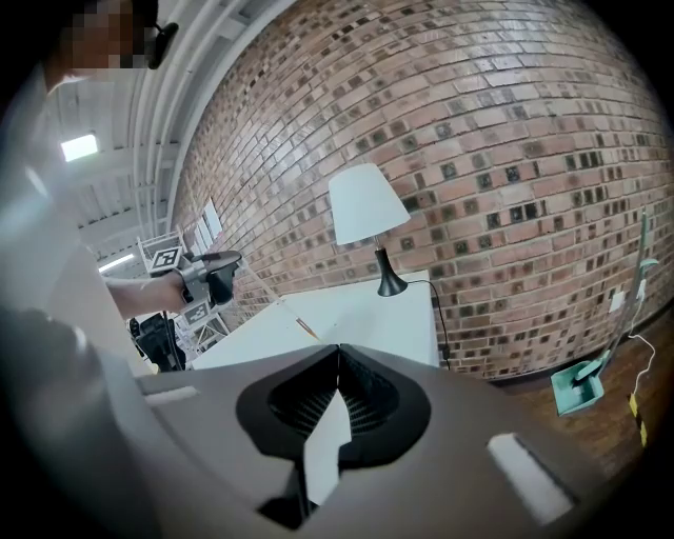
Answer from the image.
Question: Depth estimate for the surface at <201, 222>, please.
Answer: Roughly 120.5 cm from the viewpoint.

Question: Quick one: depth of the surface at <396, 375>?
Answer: It's about 6.6 cm away.

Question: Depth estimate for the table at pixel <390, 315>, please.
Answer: Looks like 37.0 cm.

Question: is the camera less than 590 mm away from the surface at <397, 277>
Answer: yes

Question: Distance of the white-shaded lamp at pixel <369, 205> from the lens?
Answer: 34.2 cm or so.

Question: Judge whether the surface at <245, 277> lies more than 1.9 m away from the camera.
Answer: no

